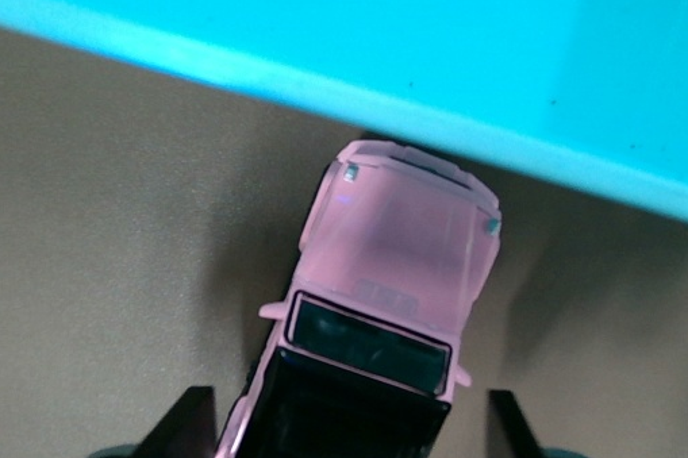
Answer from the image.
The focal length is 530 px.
Q: In your own frame, how far and which ways do you need to move to touch the pink jeep at x=380, y=296 (millimeters)? Use signs: + is right and up and forward.
A: (8, 46, -37)
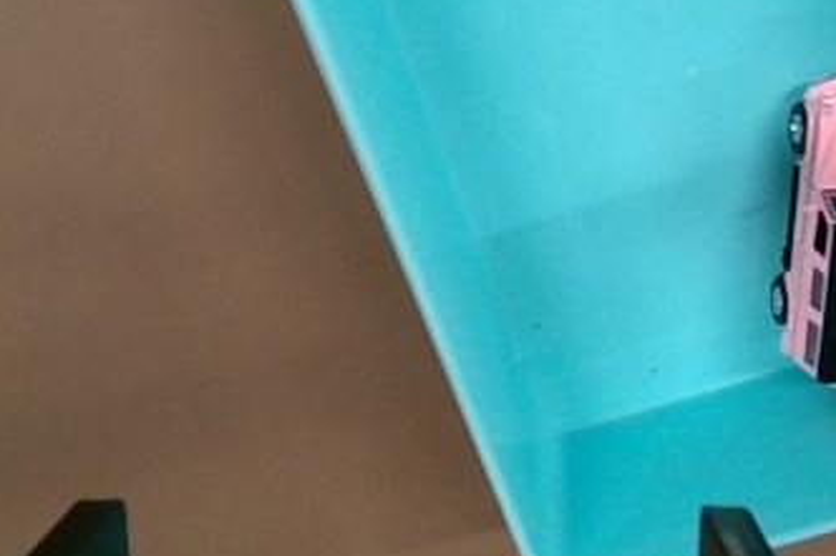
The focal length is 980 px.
Q: In your own frame, how far and which ways do you need to move to touch the turquoise bin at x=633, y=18 (millimeters)? Use signs: + is right and up and forward.
A: (74, 96, 251)
